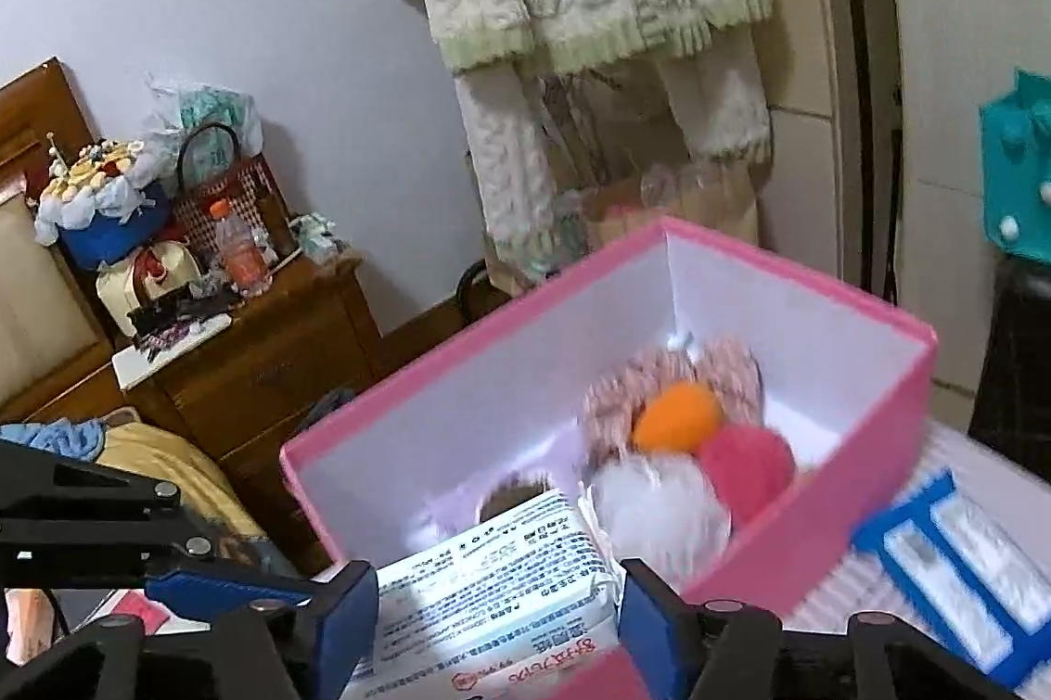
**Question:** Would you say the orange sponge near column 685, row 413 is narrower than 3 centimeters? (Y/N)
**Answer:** N

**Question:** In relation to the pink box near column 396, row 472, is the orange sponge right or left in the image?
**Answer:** right

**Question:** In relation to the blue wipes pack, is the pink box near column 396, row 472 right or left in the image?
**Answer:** left

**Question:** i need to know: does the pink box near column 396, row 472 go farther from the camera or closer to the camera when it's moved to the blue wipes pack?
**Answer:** closer

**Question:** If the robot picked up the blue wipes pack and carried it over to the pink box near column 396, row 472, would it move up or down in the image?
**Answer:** up

